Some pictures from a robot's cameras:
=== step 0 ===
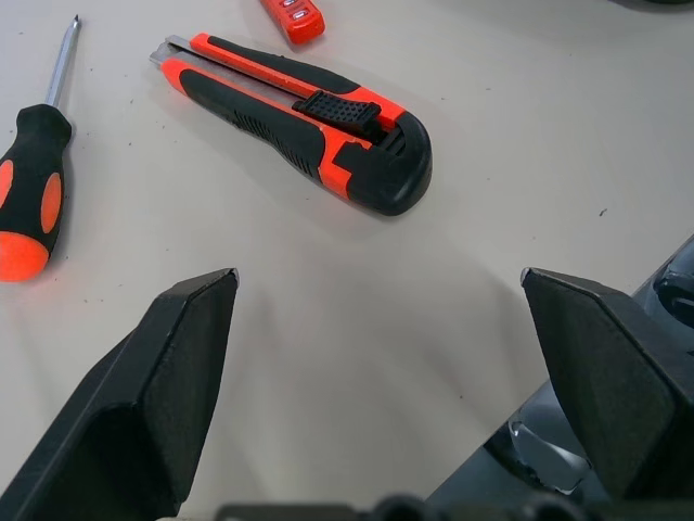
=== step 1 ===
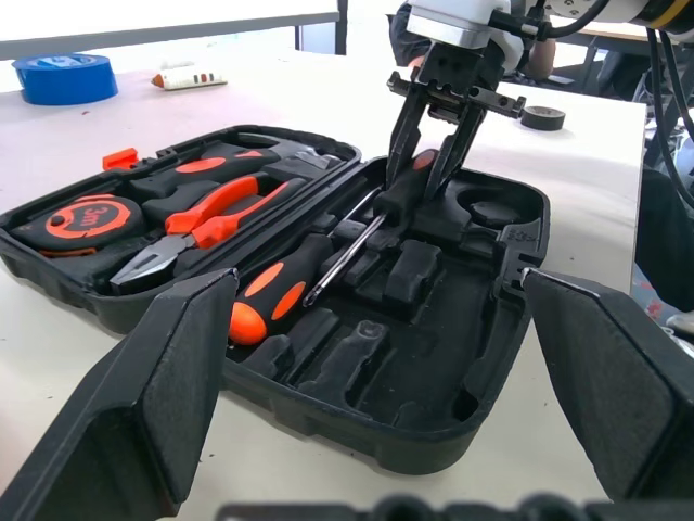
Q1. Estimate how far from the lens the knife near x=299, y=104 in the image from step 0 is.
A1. around 0.153 m

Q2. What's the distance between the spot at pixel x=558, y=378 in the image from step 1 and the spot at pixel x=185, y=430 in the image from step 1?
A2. around 0.071 m

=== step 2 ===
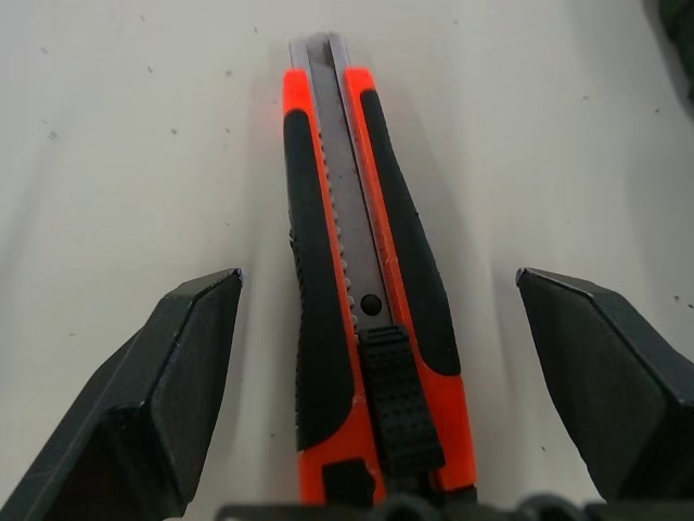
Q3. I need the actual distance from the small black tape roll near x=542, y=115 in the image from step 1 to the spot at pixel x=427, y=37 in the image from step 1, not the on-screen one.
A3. around 0.351 m

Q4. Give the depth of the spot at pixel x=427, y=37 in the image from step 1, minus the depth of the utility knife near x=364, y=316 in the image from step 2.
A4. 0.144 m

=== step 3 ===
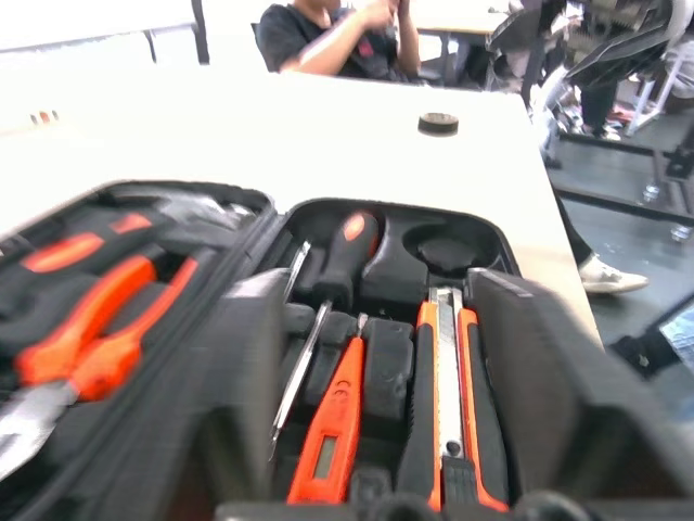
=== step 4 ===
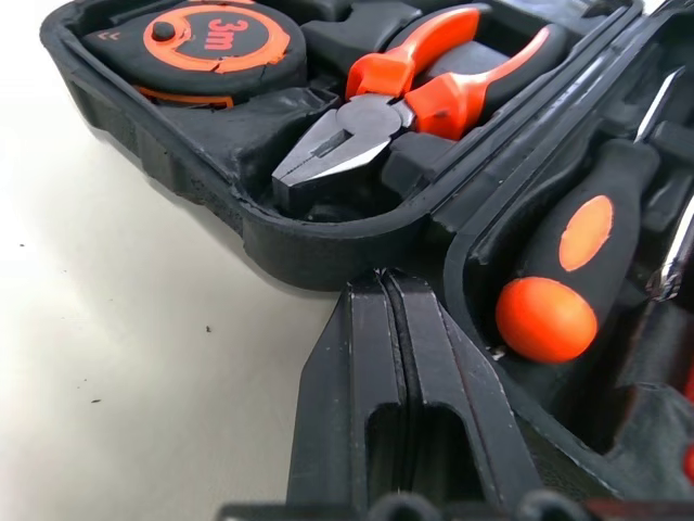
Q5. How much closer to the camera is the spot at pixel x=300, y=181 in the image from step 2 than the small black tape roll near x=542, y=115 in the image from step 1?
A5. 0.418 m

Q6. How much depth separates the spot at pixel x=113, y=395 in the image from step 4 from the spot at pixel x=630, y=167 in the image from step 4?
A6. around 0.029 m

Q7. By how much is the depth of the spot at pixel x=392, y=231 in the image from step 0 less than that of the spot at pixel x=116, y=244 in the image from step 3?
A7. 0.108 m

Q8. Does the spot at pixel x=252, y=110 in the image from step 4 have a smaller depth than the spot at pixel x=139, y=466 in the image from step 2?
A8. no

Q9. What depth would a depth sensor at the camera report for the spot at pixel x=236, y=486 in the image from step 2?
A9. around 0.093 m

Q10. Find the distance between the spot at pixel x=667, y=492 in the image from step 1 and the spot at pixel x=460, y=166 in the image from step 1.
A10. around 0.260 m

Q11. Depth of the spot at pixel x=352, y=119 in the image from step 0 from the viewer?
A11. around 0.142 m

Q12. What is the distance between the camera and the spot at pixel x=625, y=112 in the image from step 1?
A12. around 0.622 m

